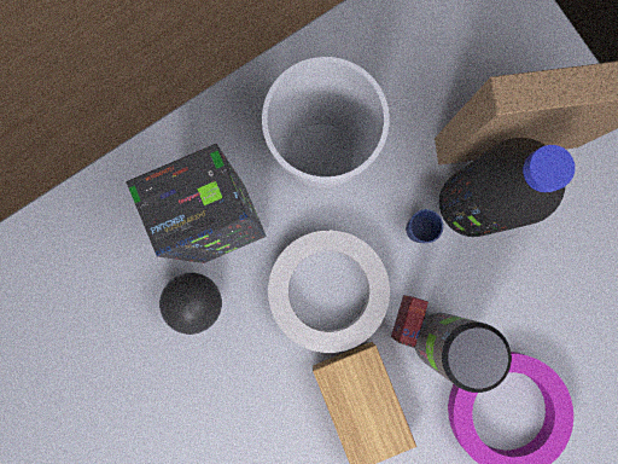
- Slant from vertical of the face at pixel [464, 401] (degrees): 90
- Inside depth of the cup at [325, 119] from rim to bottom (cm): 13.9
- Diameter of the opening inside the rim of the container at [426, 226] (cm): 2.8
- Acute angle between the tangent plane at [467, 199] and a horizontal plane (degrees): 90
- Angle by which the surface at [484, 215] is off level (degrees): 90
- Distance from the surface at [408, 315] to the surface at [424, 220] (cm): 10.7
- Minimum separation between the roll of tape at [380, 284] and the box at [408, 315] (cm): 1.4
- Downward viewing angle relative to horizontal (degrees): 86
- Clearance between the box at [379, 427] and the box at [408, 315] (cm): 1.8
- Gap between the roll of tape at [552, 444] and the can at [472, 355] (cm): 0.8
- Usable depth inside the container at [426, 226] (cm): 3.4
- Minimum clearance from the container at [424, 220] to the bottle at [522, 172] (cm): 1.0
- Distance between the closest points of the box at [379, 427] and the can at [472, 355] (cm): 3.5
